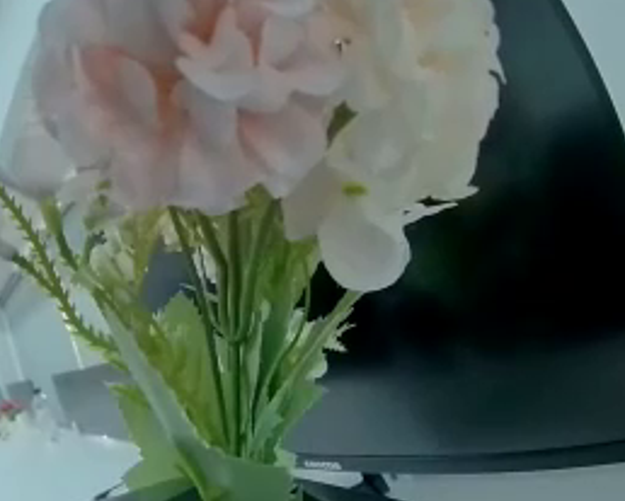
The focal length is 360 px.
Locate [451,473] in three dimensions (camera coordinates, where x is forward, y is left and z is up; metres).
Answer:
(0.284, -0.129, -0.190)

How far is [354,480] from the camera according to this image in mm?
440

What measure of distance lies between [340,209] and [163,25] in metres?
0.058

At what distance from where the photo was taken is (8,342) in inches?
100.84

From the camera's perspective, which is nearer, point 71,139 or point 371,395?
point 71,139

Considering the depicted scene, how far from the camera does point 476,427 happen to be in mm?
268

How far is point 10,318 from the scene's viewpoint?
7.922 feet

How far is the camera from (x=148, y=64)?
0.073 m

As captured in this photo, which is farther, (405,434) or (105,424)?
(105,424)

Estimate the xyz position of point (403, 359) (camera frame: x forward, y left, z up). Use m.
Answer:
(0.291, -0.075, -0.087)

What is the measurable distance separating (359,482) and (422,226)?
355 millimetres

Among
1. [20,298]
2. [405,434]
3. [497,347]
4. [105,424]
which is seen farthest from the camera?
[20,298]

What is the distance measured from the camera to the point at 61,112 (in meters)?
0.069

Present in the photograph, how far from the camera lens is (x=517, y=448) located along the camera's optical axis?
0.252 metres

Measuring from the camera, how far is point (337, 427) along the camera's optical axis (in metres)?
0.332

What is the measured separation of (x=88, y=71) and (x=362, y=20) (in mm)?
63

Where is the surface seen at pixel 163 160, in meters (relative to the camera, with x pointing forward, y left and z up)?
(0.075, 0.032, 0.020)

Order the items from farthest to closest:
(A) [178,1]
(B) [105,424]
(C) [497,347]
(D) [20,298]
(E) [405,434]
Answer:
(D) [20,298]
(B) [105,424]
(E) [405,434]
(C) [497,347]
(A) [178,1]

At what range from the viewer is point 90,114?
0.071 meters

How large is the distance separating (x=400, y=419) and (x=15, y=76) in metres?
1.460

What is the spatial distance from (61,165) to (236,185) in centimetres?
4.5

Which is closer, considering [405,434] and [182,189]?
[182,189]

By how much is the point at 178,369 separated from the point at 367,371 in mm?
246
